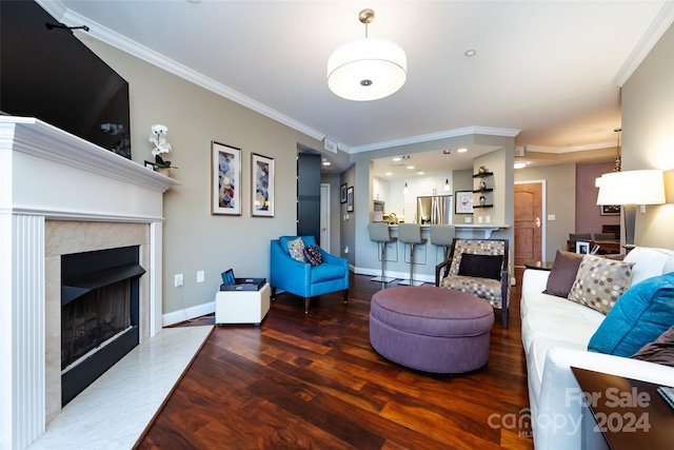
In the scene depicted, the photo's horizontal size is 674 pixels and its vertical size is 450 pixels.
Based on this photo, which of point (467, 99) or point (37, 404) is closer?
point (37, 404)

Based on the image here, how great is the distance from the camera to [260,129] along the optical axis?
343 cm

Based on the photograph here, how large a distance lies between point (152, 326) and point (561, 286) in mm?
3334

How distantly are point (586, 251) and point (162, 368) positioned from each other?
4404 mm

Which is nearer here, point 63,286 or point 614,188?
point 63,286

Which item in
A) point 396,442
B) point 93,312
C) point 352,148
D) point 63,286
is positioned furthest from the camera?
point 352,148

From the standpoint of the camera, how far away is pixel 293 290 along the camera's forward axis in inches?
121

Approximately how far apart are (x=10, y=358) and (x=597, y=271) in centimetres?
315

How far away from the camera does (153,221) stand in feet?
7.41

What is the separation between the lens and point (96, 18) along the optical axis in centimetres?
201

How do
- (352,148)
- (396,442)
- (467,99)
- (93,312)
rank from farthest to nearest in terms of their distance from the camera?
(352,148), (467,99), (93,312), (396,442)

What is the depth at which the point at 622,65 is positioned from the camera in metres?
2.53

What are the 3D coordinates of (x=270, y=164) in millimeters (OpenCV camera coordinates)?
(-894, -802, 3535)

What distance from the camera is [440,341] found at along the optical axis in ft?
5.54

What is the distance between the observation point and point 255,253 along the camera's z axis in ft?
11.1

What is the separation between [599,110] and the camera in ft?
11.5

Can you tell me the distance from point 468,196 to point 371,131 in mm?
3091

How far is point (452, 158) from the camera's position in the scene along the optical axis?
16.5 feet

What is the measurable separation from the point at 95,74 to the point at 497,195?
16.8ft

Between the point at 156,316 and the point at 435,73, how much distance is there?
136 inches

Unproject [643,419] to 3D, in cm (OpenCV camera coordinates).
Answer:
(62, 39, 53)

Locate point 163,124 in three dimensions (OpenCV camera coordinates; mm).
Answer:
(-1643, -949, 2508)

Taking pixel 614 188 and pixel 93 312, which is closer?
pixel 93 312
